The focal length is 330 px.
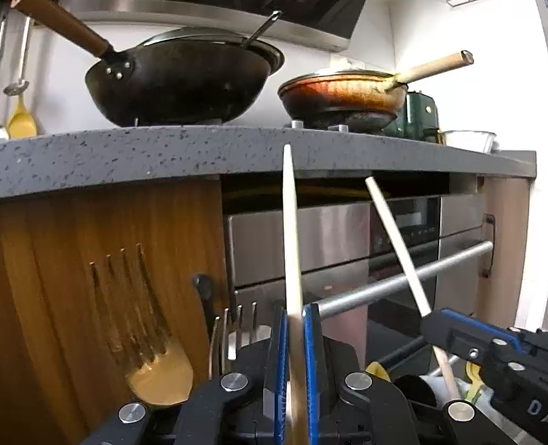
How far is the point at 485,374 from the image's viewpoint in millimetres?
112

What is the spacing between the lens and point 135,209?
276 mm

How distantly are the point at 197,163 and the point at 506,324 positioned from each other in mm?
1083

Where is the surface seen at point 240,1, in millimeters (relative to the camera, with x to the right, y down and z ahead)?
(-106, -625, 785)

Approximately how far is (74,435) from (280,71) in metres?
1.04

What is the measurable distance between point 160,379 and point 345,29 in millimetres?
1132

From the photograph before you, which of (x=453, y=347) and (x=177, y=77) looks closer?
(x=453, y=347)

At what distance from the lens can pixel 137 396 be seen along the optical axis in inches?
11.13

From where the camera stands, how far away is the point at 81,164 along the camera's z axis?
8.75 inches

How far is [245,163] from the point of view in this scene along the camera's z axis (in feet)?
0.98

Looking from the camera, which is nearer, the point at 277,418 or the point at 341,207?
the point at 277,418

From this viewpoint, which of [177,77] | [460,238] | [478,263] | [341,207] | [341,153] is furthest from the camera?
[478,263]

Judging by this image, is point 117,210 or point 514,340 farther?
point 117,210

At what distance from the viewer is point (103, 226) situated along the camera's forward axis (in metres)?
0.26

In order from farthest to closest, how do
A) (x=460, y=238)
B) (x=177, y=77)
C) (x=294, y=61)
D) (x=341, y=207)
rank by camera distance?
1. (x=294, y=61)
2. (x=460, y=238)
3. (x=177, y=77)
4. (x=341, y=207)

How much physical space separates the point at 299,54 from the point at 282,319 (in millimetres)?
1085

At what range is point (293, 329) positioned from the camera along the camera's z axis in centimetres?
11.7

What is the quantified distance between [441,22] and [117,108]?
1.23m

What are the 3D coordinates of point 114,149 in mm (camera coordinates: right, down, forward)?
(-125, -58, 235)

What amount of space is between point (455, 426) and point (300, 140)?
30.0cm

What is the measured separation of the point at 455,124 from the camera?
1.07 m

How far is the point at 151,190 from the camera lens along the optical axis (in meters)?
0.28

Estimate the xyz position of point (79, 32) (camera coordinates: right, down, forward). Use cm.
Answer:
(-25.3, -24.5, 32.1)
